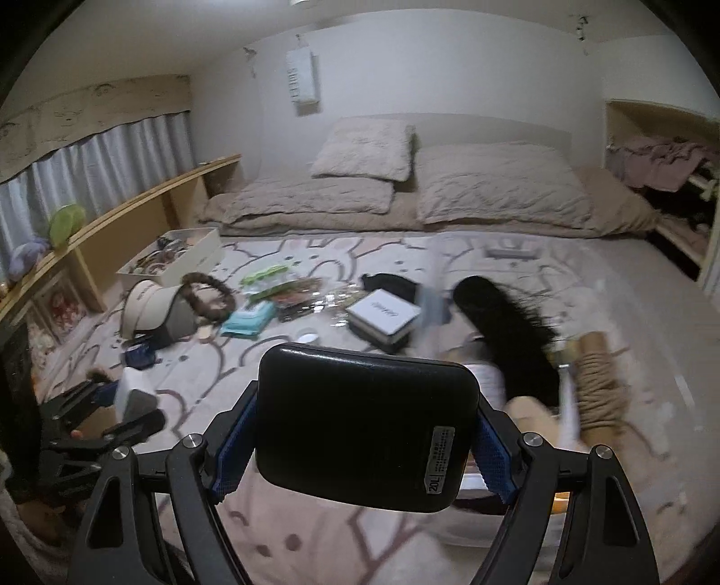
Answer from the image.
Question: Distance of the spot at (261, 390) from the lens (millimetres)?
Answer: 93 millimetres

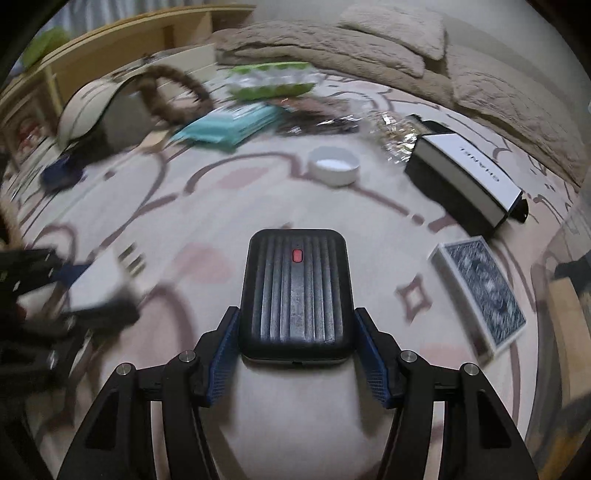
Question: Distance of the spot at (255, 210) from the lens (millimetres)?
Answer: 173 millimetres

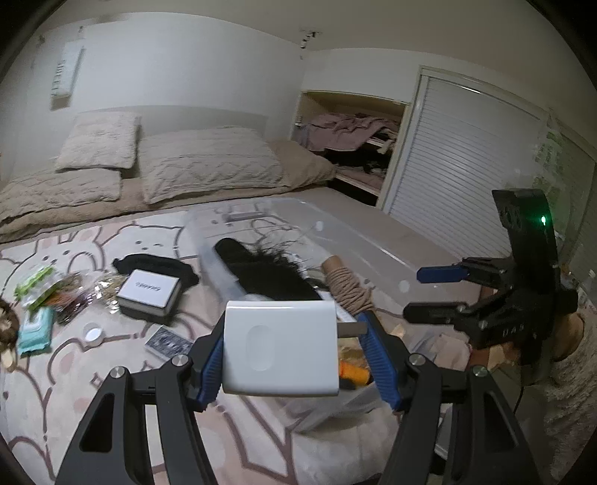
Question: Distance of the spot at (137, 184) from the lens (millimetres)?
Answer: 723 millimetres

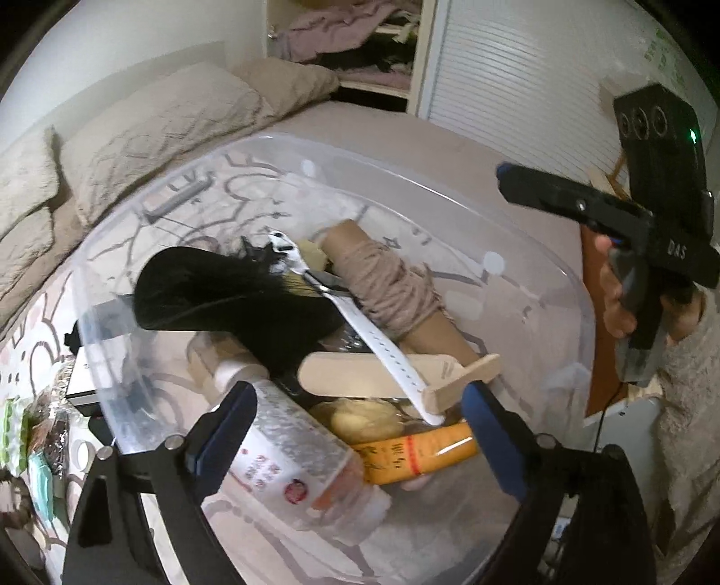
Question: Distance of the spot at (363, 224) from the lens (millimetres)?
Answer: 465 millimetres

